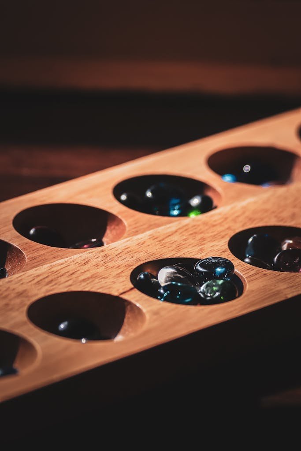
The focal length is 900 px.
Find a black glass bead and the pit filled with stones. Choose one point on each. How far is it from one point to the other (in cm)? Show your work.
Black glass bead: pixel (78, 330), depth ≈ 36.4 cm
Pit filled with stones: pixel (189, 281), depth ≈ 38.8 cm
Gap in the image plane ≈ 4.9 cm
Depth gap = 38.8 − 36.4 = 2.4 cm
Straight-line distance = √(gap in the image plane² + depth gap²) = √(4.9² + 2.4²) = 5.5 cm
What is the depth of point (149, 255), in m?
0.40
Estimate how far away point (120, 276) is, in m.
0.38
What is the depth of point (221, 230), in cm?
42.4
